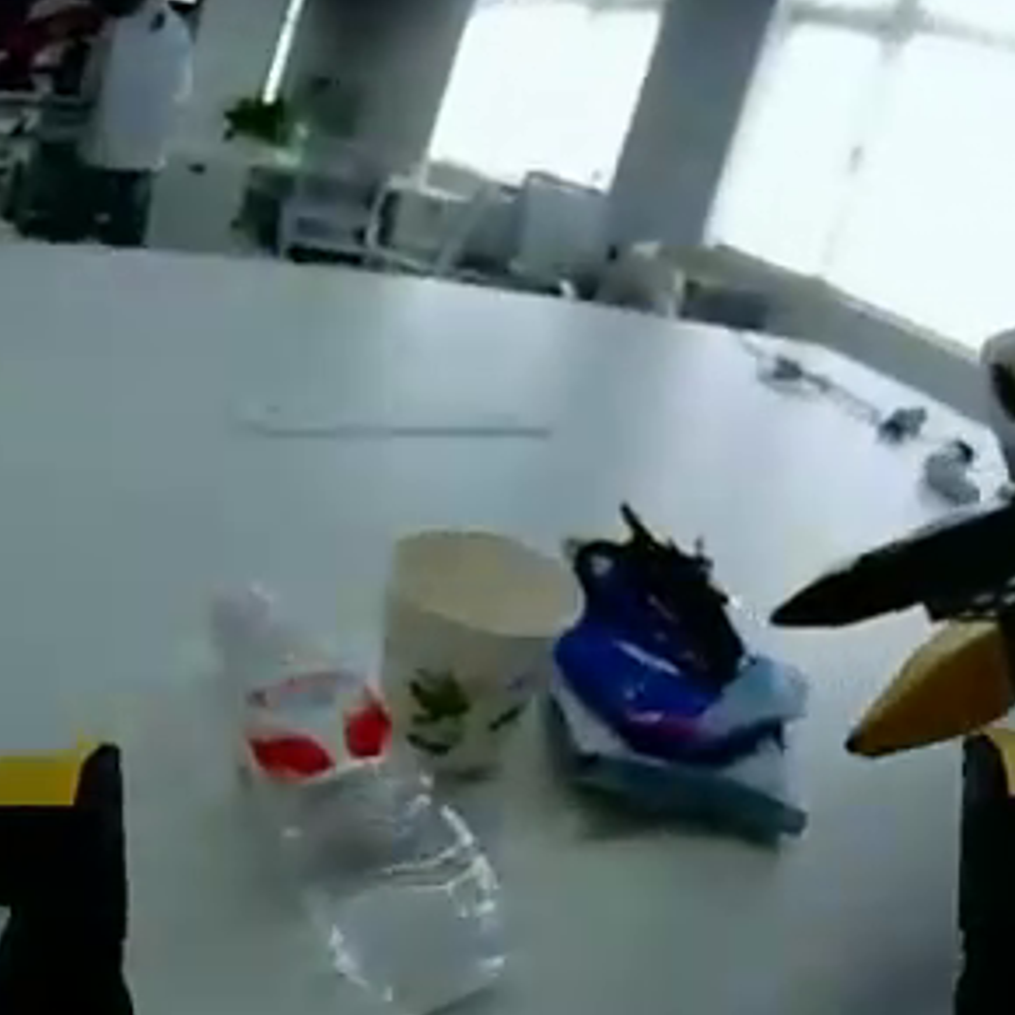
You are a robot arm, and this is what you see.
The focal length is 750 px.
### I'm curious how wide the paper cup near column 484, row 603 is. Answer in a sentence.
The width across the paper cup near column 484, row 603 works out to 5.9 cm.

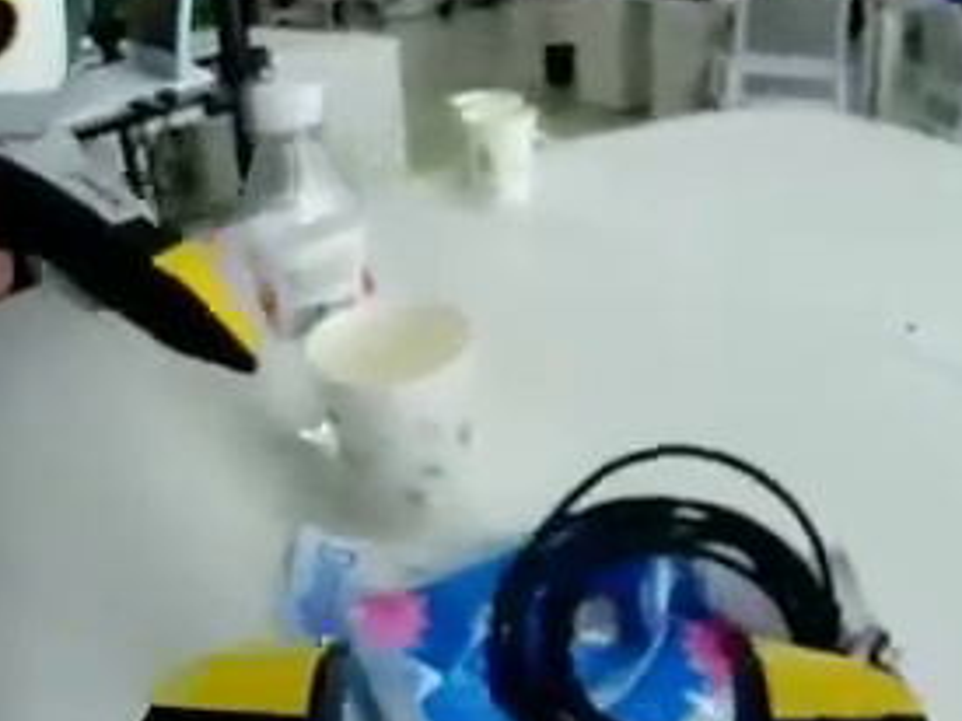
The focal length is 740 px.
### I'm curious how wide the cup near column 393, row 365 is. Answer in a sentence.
The width across the cup near column 393, row 365 works out to 5.6 cm.

